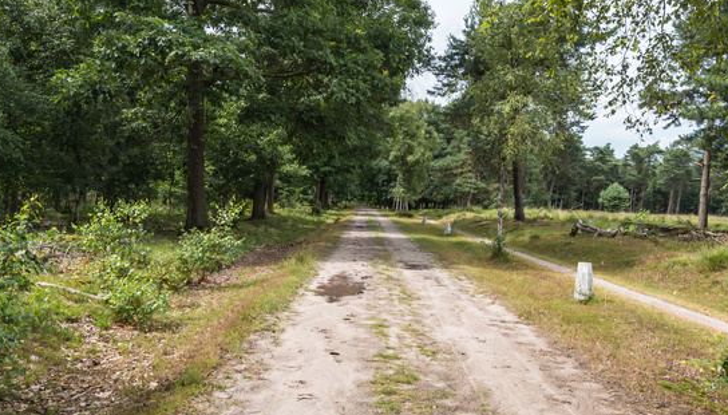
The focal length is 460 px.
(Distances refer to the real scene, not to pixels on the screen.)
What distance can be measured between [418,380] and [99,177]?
18.6 m

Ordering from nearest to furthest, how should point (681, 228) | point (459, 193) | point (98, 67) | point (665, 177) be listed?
1. point (98, 67)
2. point (681, 228)
3. point (459, 193)
4. point (665, 177)

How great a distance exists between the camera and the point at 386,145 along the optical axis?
38687 millimetres

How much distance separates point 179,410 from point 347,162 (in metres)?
27.9

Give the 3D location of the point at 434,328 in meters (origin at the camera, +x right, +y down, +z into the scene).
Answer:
(1.21, 2.14, 8.20)

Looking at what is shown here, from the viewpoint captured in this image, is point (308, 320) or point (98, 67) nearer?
point (308, 320)

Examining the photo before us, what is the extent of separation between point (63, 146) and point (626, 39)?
2015 cm

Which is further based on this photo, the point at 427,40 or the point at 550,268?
the point at 427,40

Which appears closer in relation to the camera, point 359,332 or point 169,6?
point 359,332

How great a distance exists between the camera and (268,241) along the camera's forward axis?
66.8 feet

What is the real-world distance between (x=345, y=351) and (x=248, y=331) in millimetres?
1708

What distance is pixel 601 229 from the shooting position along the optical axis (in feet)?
74.0

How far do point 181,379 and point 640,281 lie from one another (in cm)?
1486

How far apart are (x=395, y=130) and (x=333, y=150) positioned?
28.5ft

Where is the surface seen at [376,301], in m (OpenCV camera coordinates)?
(0.24, 2.04, 9.96)

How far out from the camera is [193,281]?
11.1 metres

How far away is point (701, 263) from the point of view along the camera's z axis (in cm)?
1465

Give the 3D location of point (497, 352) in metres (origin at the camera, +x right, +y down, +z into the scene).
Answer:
(2.00, 2.20, 7.06)

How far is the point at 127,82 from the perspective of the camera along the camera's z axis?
47.3 feet

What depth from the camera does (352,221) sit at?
124 ft

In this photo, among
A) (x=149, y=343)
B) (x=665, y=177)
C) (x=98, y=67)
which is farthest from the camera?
(x=665, y=177)

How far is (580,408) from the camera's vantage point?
5.28 m

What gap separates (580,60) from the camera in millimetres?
6546
